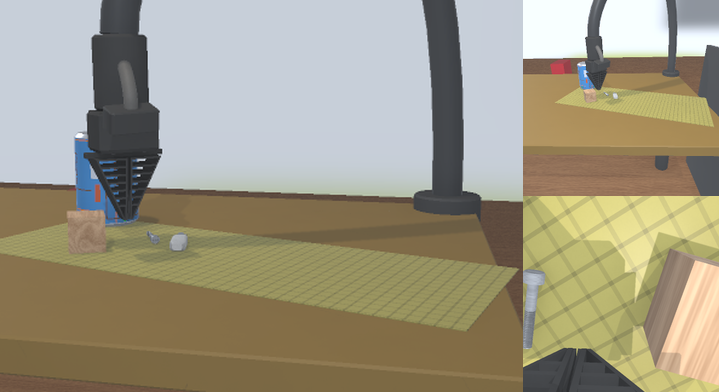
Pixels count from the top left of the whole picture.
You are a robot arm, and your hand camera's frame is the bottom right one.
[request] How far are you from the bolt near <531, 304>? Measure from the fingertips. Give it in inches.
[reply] 1.3 inches
